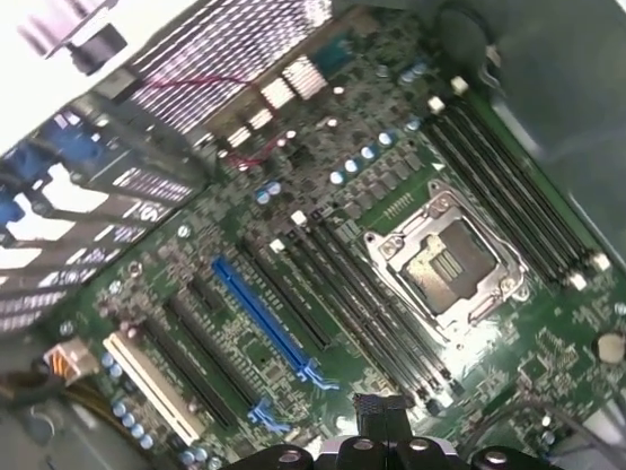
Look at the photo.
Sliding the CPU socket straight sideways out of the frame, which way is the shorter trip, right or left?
Right.
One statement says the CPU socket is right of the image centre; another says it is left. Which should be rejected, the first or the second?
The second.
